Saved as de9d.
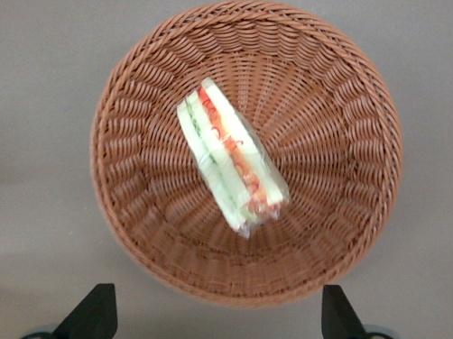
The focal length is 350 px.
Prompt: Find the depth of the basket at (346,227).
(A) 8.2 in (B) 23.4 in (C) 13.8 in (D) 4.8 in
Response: (C) 13.8 in

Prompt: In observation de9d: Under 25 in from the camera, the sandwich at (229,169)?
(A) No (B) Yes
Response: (B) Yes

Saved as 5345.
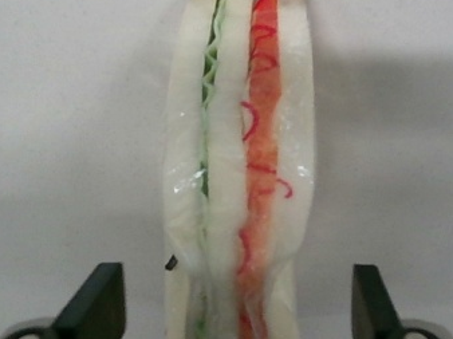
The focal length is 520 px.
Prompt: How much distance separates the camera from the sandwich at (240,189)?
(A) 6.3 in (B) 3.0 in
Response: (A) 6.3 in

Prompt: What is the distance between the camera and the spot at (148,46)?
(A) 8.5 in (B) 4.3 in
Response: (A) 8.5 in

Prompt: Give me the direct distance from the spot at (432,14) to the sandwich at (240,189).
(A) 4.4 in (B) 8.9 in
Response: (A) 4.4 in

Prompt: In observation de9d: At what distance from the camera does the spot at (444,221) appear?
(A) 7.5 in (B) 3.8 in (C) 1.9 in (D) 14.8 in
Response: (D) 14.8 in

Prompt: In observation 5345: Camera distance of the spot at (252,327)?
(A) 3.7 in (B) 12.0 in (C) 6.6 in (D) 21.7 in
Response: (C) 6.6 in

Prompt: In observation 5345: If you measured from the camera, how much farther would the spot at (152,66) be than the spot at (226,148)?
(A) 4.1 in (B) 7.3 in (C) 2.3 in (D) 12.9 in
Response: (C) 2.3 in

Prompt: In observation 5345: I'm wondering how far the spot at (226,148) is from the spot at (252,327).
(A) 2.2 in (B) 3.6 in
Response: (A) 2.2 in

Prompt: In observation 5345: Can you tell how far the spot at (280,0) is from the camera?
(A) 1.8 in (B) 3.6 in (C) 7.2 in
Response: (C) 7.2 in

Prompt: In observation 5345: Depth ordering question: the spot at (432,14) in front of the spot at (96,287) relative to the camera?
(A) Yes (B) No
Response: (B) No

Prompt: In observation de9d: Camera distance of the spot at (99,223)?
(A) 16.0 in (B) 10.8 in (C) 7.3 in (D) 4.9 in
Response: (A) 16.0 in

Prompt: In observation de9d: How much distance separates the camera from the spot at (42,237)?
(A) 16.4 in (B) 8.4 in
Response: (A) 16.4 in

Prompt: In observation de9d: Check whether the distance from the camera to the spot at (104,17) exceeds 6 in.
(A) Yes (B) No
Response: (A) Yes

